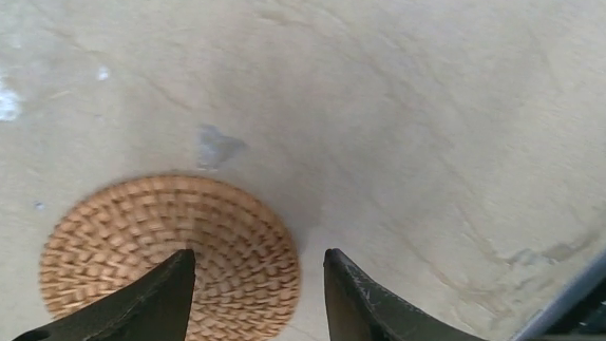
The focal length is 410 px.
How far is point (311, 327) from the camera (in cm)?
18.9
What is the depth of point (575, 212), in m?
0.175
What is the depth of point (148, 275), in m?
0.115
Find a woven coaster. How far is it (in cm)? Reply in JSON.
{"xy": [132, 224], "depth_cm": 14.8}
